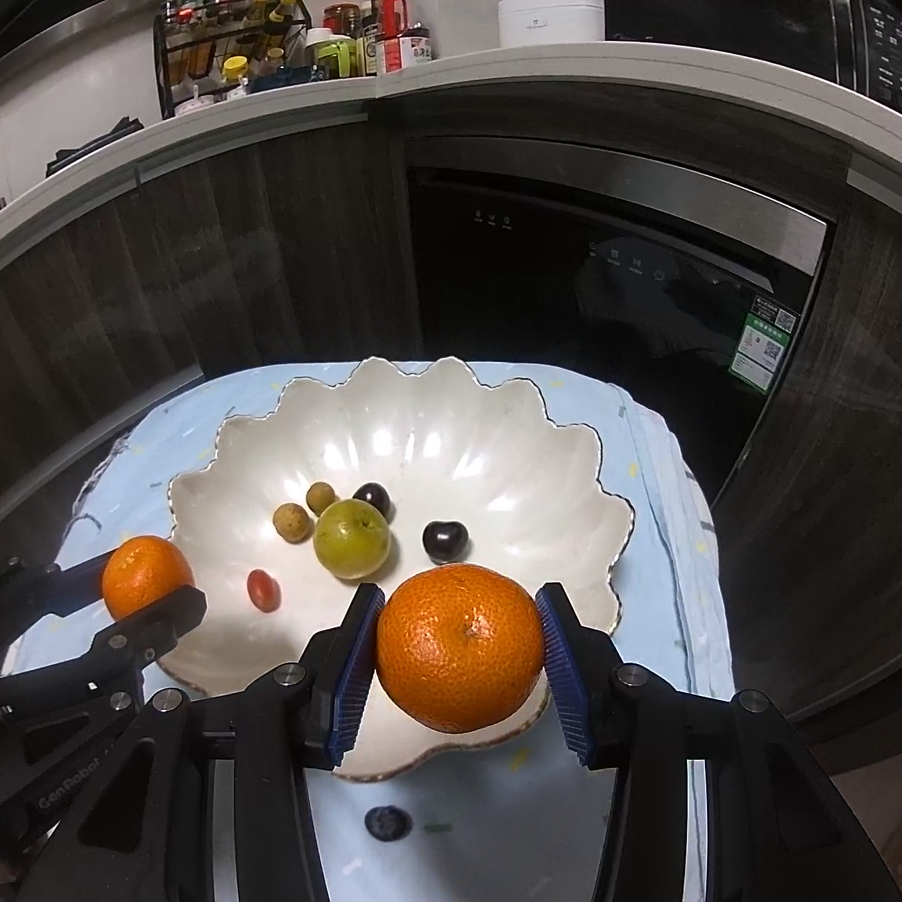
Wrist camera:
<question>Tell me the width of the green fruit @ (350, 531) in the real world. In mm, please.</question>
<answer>46 mm</answer>
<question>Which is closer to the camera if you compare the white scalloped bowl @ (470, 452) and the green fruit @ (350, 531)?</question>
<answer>the green fruit</answer>
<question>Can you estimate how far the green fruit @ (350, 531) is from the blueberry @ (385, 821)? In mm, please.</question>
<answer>163 mm</answer>
